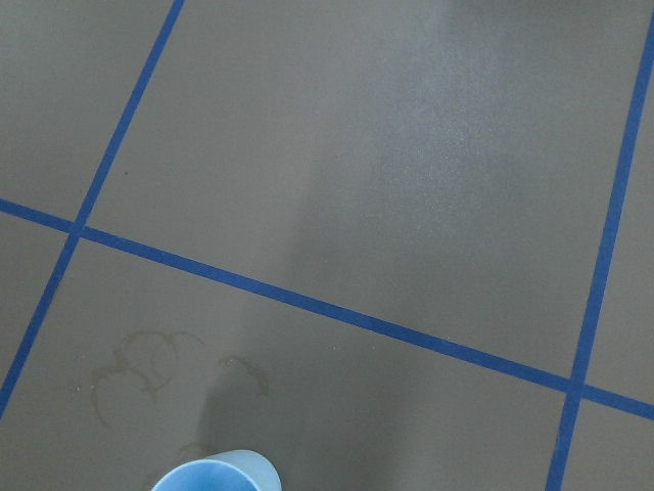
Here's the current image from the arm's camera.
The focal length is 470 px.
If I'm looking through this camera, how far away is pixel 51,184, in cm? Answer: 39.5cm
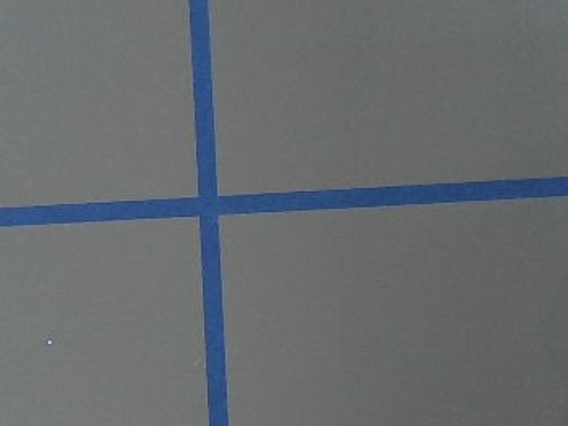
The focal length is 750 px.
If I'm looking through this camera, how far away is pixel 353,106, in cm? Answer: 40.0cm
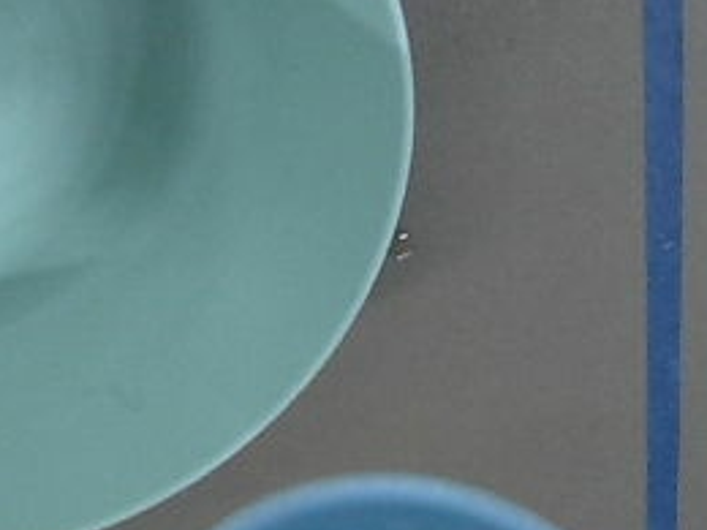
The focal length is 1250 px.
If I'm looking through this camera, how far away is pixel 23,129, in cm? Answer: 19.8cm
